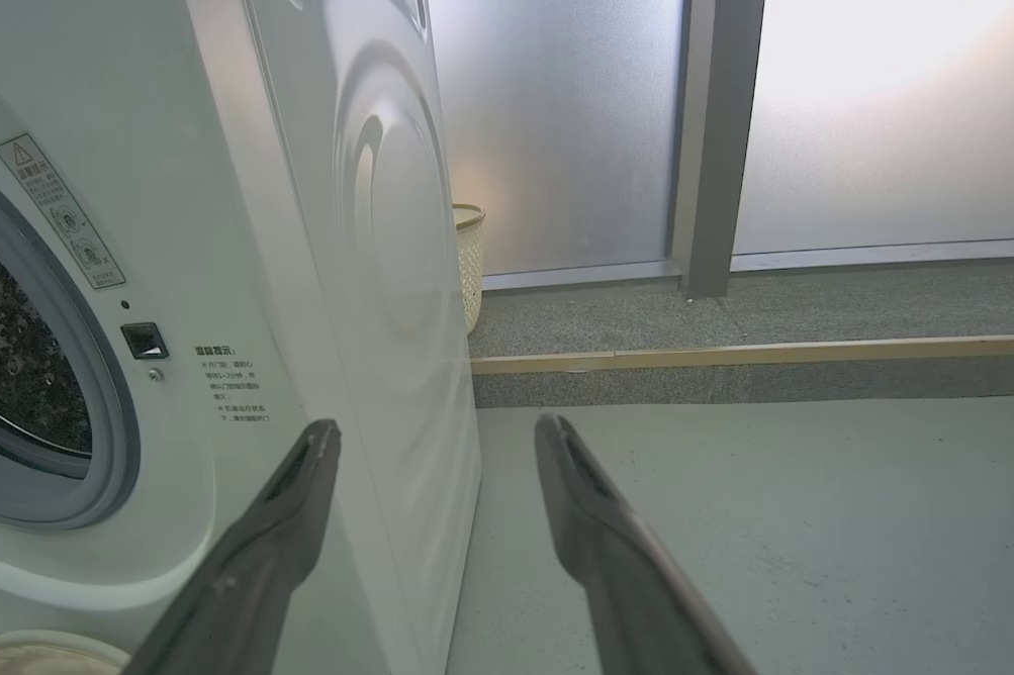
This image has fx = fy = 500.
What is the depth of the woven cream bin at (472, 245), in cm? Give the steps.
True size ≈ 22.6 cm
Edge pixels: (468, 204), (480, 311)
Apparent size = √((480 - 468)² + (311 - 204)²) = 108 px
Depth = focal length × true size / apparent size = 500 × 22.6 / 108 = 104.6 cm
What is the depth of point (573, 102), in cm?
103.5
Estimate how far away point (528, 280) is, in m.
1.229
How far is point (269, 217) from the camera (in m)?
0.239
